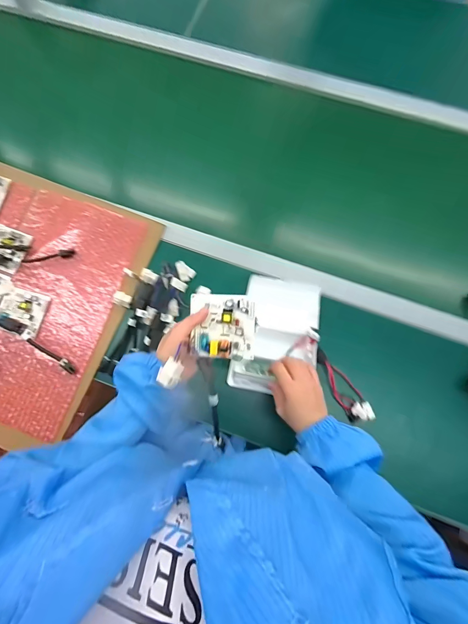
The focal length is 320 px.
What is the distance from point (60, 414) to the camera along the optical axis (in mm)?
542

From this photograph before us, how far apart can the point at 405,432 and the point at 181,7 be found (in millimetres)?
1251

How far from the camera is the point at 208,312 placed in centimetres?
42.6

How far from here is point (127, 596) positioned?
19.2cm

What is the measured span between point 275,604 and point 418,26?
1.54m

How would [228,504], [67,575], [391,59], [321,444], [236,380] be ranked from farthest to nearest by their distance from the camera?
[391,59] > [236,380] > [321,444] > [228,504] > [67,575]

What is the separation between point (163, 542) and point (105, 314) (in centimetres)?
44.6

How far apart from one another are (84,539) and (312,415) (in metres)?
0.32

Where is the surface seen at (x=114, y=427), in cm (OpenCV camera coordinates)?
(-14.1, 13.7, 36.1)

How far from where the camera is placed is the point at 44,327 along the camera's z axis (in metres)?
0.58

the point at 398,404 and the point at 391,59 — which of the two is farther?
the point at 391,59

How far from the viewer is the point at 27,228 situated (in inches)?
24.96

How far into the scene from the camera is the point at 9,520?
0.789ft

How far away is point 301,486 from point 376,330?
20.95 inches

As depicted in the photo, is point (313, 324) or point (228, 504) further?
point (313, 324)

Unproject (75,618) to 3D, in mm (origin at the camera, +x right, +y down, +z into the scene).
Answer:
(-88, 170, 164)

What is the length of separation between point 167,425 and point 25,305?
1.303ft

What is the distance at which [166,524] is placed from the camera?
24.4 cm

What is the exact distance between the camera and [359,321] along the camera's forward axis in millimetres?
784

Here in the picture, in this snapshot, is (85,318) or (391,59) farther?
(391,59)

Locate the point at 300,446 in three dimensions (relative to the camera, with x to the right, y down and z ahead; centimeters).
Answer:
(9.4, 19.1, 44.3)

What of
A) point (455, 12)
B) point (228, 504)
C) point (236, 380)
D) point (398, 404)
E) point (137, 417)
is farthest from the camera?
point (455, 12)

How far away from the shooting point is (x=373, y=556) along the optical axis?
24.3 cm
